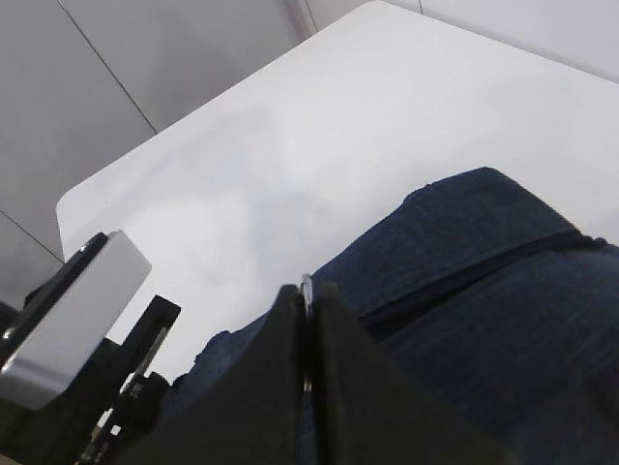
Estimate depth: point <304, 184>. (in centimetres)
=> about 56.1 centimetres
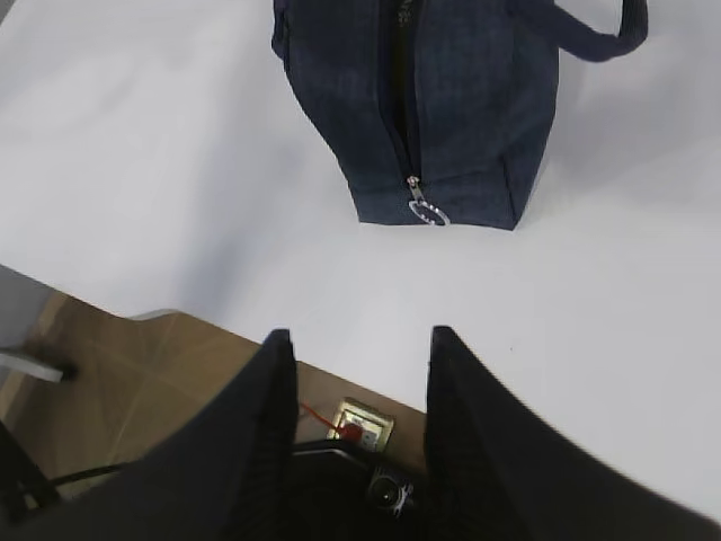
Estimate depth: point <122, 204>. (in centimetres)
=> about 55.3 centimetres
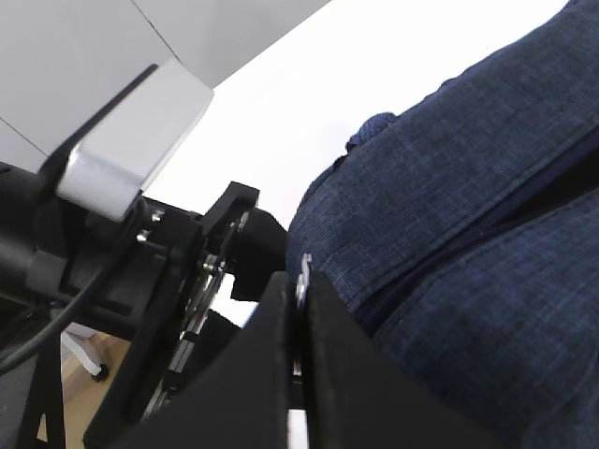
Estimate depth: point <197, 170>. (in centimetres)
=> about 64.7 centimetres
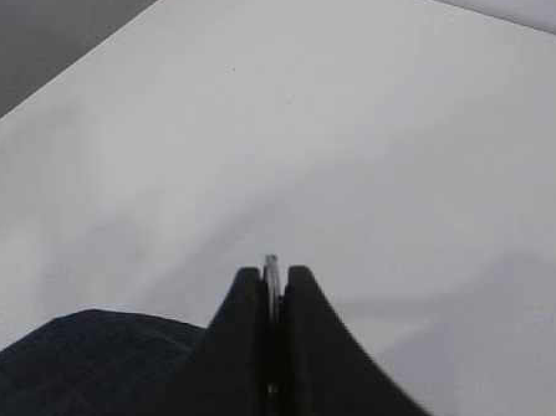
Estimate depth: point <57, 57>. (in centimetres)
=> about 100.3 centimetres
